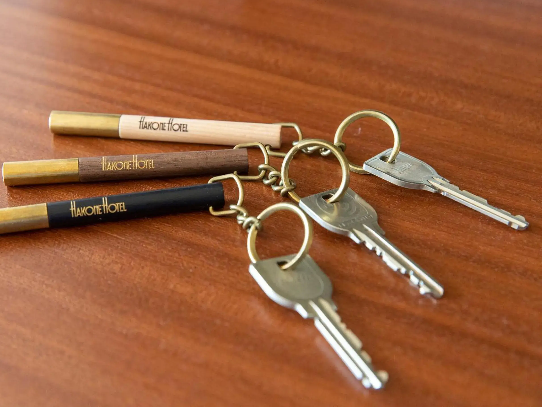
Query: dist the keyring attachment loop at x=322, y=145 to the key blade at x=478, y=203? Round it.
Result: I'd say 2 inches.
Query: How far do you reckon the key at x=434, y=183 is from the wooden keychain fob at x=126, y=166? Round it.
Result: I'd say 4 inches.
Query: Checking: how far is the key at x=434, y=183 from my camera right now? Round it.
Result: Its depth is about 11 inches.
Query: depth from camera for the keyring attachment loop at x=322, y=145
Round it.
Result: I'd say 11 inches.
